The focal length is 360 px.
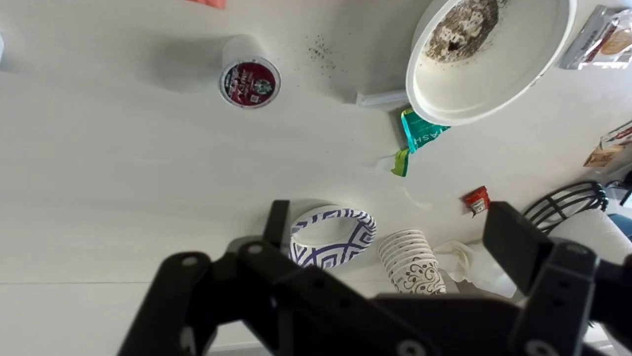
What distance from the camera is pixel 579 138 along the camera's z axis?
21.26 inches

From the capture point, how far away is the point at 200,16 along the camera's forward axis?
0.284 metres

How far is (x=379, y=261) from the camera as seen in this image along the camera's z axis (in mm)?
709

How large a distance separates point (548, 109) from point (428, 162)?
0.542ft

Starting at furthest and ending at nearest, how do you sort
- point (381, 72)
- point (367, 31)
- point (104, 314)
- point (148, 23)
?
point (104, 314) → point (381, 72) → point (367, 31) → point (148, 23)

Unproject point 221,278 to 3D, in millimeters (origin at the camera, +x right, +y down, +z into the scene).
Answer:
(-29, 31, 111)

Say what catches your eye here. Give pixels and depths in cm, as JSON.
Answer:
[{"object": "purple-and-white patterned bowl", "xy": [340, 252], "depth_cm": 58.3}, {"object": "red packet", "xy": [477, 200], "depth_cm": 58.6}]

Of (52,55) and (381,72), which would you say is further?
(381,72)

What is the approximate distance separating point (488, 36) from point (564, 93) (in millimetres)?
169

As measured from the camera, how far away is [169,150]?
1.231 ft

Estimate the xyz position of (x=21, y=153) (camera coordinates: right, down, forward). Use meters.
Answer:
(-0.270, -0.022, 0.335)

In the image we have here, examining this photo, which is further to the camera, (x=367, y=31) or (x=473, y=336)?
(x=367, y=31)

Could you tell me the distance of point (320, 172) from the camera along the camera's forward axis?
460mm

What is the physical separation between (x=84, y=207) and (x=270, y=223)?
361mm

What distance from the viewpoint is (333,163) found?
45.4cm

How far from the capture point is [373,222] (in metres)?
0.517

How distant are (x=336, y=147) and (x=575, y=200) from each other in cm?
47.0

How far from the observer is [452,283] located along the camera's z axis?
0.824 metres
